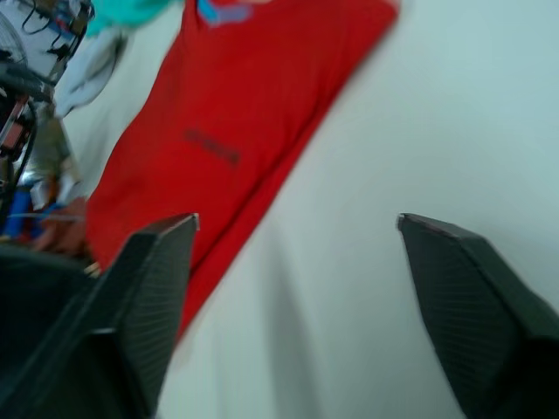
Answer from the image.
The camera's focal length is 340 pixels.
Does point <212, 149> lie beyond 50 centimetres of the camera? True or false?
False
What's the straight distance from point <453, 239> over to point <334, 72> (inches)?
approx 5 inches
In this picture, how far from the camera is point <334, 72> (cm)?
Around 17 centimetres.
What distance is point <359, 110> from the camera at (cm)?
Close to 16 centimetres.
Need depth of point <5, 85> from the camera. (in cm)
The camera is 24 centimetres from point <5, 85>.
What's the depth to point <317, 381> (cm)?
Around 13 centimetres.
